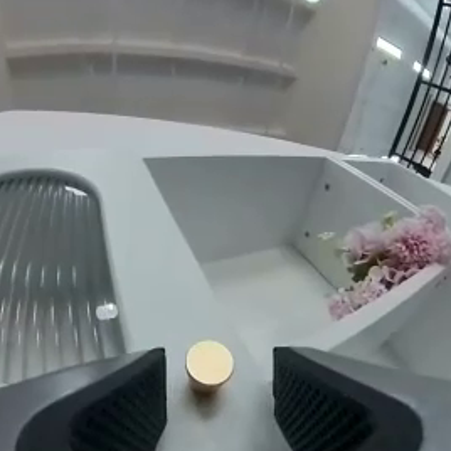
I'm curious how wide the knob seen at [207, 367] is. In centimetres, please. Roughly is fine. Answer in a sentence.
Measured across, the knob seen at [207, 367] comes to 2cm.
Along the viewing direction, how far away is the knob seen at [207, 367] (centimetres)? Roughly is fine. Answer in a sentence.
The scene depth at the knob seen at [207, 367] is 9cm.
